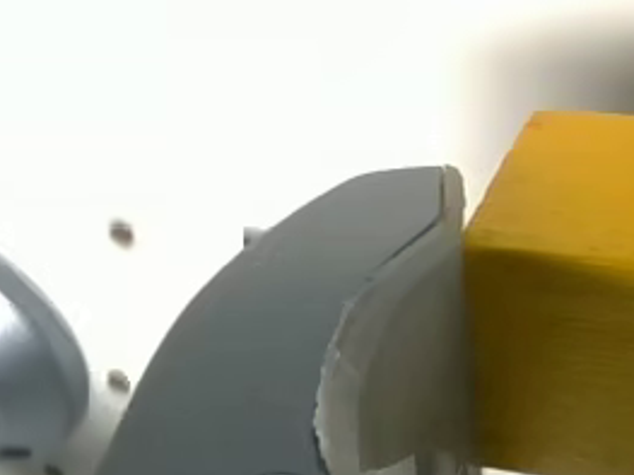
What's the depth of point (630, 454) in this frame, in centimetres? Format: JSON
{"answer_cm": 11.5}
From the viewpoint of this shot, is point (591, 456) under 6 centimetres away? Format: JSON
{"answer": false}
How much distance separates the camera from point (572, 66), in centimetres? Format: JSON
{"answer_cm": 21.6}
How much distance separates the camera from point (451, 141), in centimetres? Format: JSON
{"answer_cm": 23.9}
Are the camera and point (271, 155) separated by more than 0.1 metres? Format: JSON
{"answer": true}
